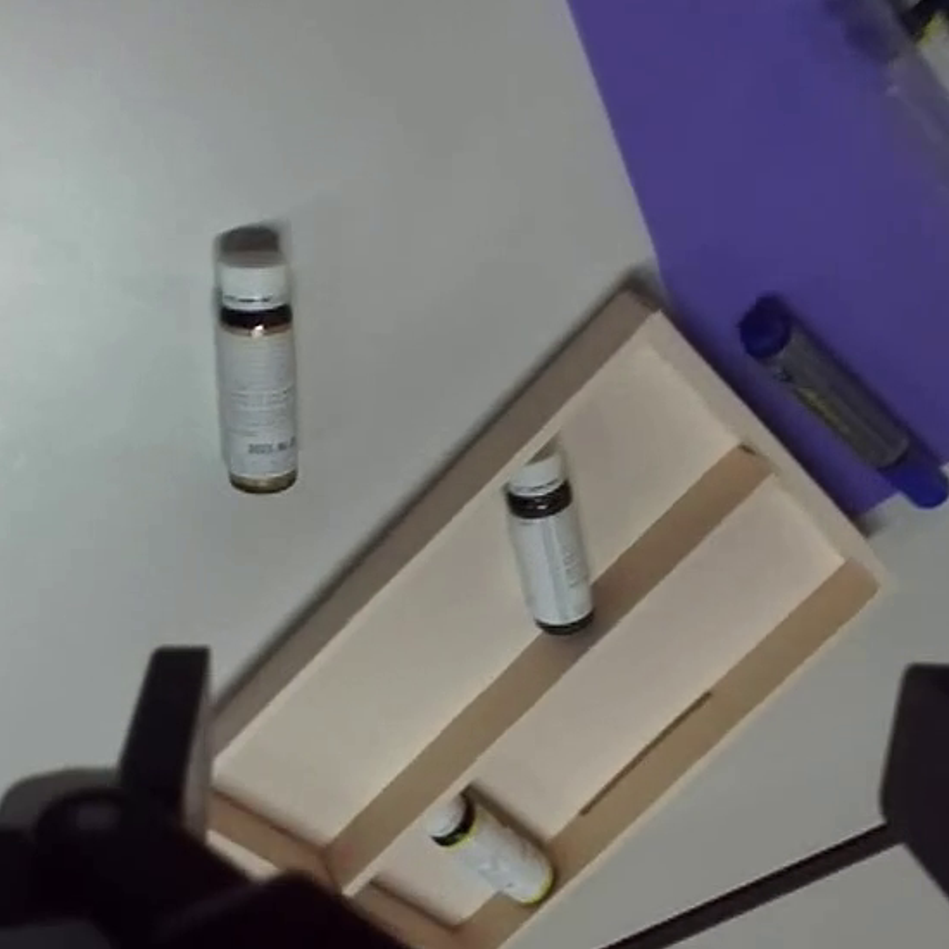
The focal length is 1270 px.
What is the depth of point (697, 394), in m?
0.47
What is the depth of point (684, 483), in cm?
49.7
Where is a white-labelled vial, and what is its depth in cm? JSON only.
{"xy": [478, 839], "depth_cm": 54.6}
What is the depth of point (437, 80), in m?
0.41
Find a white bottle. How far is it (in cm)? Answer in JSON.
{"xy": [256, 347], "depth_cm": 41.3}
